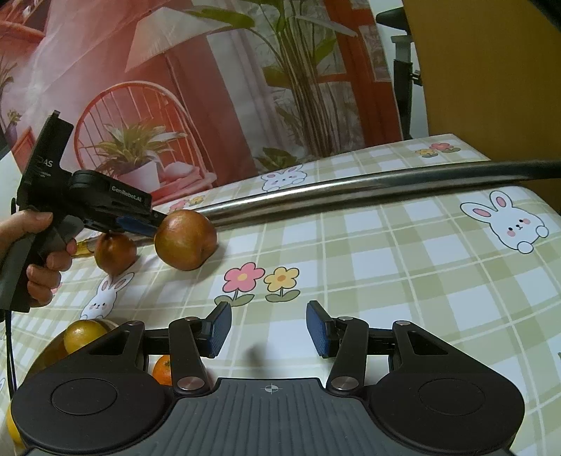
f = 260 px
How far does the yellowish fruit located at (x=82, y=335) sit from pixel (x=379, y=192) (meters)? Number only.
0.326
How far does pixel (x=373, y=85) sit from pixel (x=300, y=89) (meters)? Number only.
0.179
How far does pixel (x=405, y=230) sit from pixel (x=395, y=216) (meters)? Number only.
0.026
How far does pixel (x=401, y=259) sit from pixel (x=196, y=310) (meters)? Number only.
0.186
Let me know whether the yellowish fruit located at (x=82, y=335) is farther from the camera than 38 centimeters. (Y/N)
N
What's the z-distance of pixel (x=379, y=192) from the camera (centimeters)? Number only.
26.4
